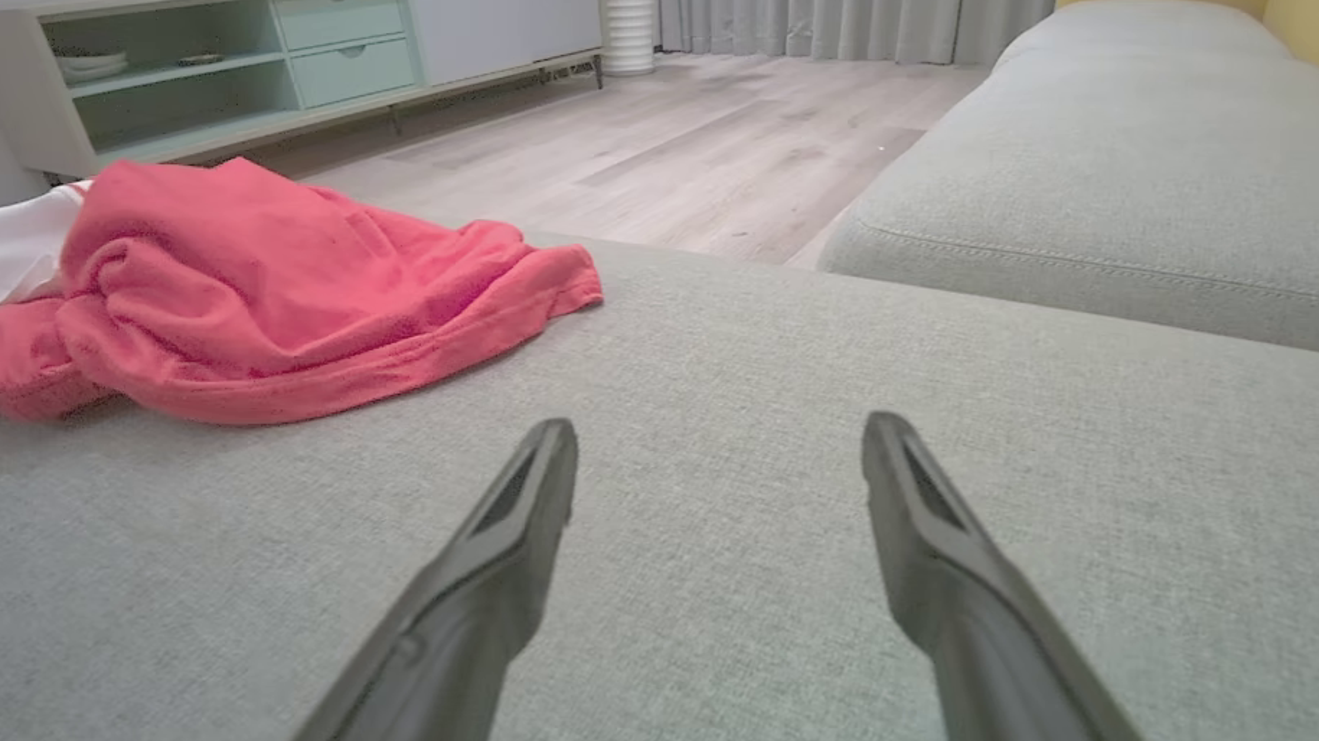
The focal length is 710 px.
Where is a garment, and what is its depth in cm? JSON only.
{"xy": [264, 304], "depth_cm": 30.9}
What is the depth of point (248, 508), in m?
0.255
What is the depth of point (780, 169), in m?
1.969
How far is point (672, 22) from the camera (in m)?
3.935
